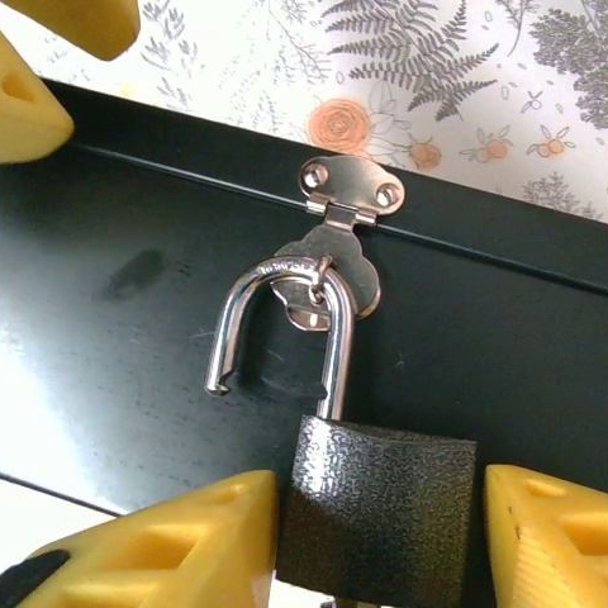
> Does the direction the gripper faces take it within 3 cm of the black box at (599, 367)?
nope
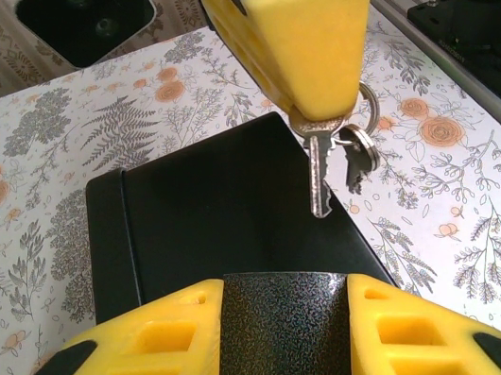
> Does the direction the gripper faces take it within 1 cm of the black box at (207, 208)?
nope
